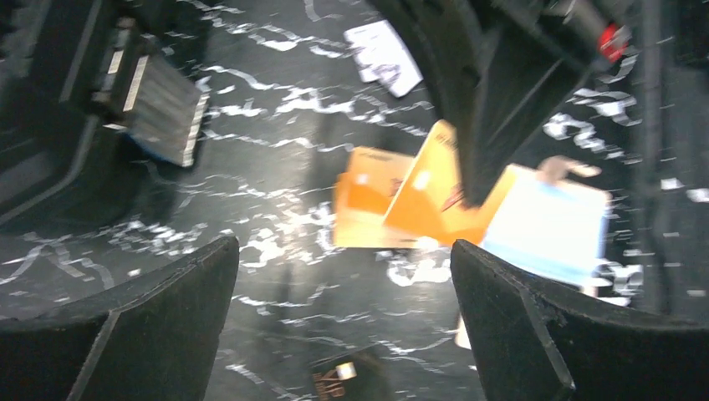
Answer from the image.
In OpenGL-style texture coordinates with v = 0 at the bottom of the image, which has the smaller v, the black card at (350,373) or the orange credit card at (360,231)? the black card
Which of the orange credit card at (360,231) or the black card at (350,373) survives longer if the picture is cropped upward from its bottom? the orange credit card
